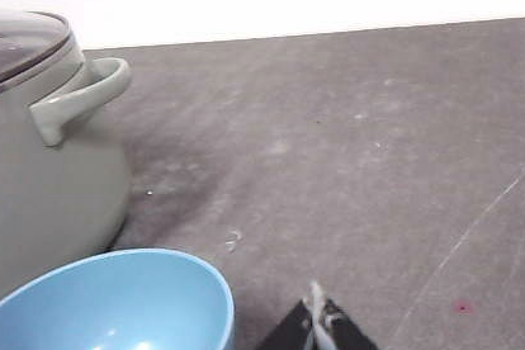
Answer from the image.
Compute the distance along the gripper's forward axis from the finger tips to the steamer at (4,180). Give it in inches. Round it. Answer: 6 in
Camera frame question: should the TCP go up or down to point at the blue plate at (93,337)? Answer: down
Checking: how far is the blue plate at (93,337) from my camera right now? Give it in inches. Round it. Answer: 11 in
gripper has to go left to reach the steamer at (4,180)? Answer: yes
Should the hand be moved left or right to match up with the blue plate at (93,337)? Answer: left
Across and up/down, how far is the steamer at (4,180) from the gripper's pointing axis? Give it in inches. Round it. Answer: left 6 in, down 1 in
